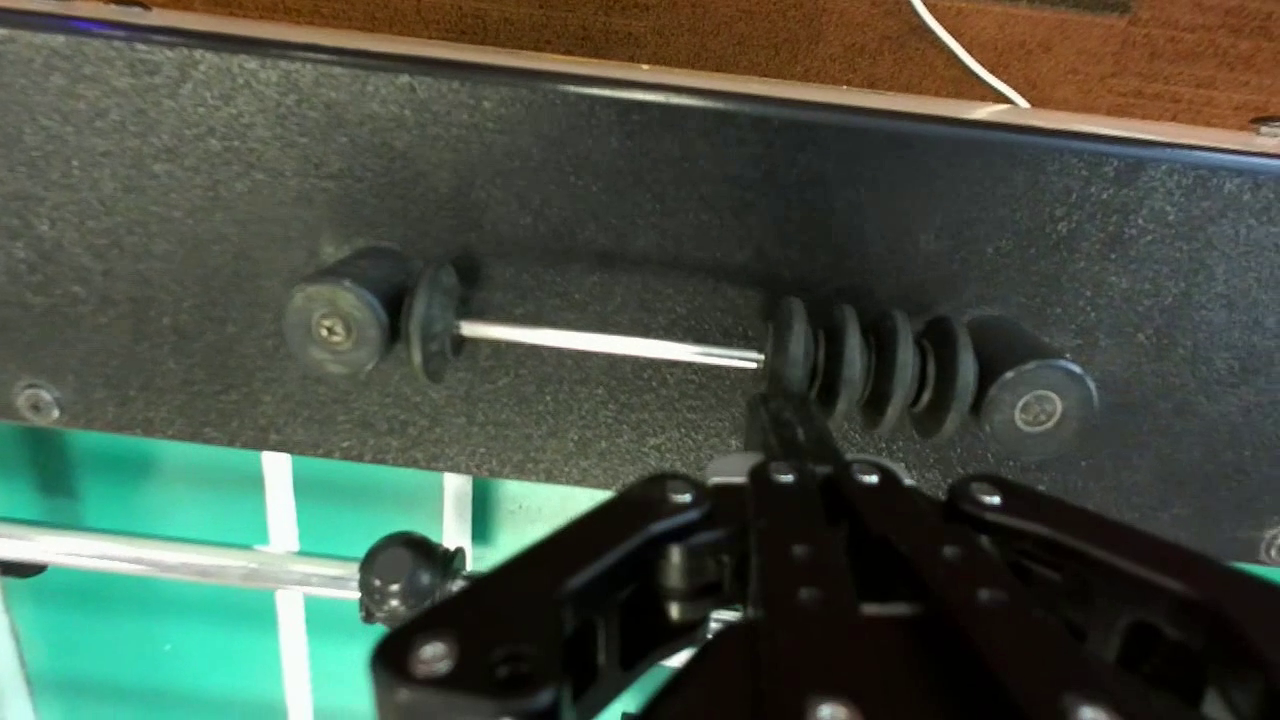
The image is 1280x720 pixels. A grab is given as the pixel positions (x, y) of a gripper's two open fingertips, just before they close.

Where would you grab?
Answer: [[536, 378], [555, 283]]

